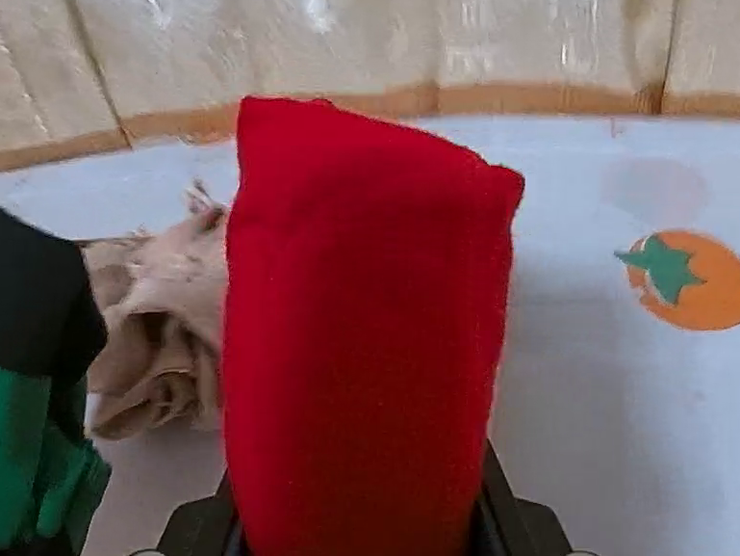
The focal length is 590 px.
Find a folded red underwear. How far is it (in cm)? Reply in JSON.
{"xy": [368, 368], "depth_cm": 9.2}
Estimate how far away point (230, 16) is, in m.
0.451
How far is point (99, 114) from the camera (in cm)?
54.8
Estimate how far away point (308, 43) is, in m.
0.461
